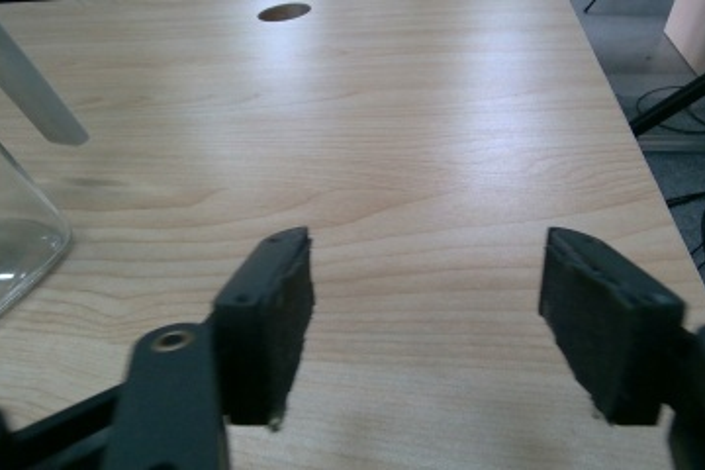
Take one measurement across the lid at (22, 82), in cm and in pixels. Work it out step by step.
Actual size ≈ 1.6 cm
Edge pixels: (7, 95), (36, 71)
Size in the image = sqrt((36 - 7)^2 + (95 - 71)^2) = 38 px
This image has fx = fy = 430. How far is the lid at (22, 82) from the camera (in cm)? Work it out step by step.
Distance = focal length * actual size / size in the image = 430 * 1.6 / 38 = 18.1 cm
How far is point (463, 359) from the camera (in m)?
0.136
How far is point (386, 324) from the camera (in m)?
0.147
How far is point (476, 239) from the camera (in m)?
0.172
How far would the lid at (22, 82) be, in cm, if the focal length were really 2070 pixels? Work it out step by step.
Distance = focal length * actual size / size in the image = 2070 * 1.6 / 38 = 87.2 cm
